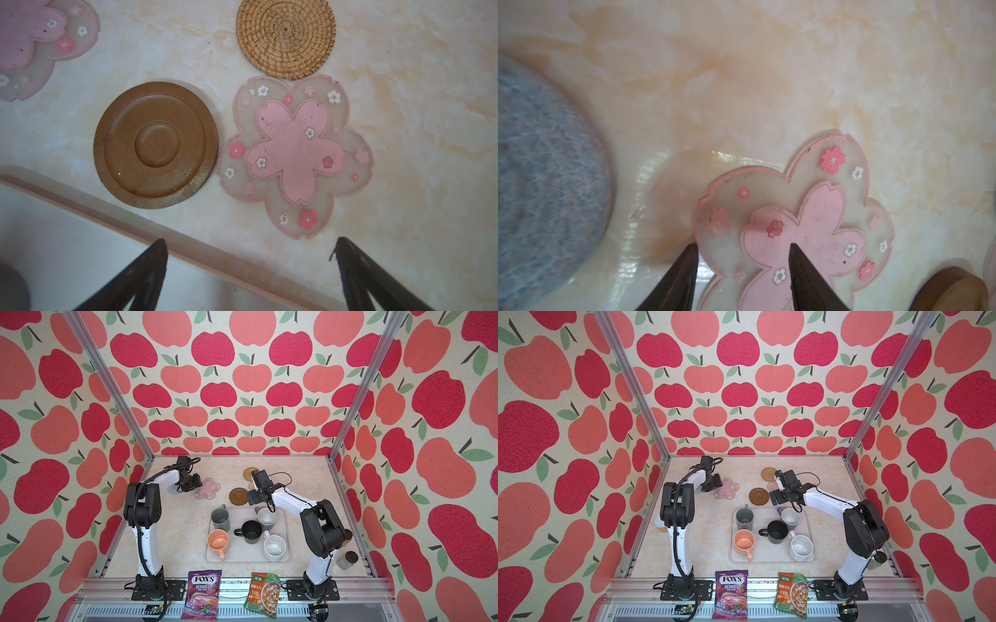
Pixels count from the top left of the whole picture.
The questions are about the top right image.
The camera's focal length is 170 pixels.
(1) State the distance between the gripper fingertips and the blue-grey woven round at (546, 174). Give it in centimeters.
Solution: about 9.4cm
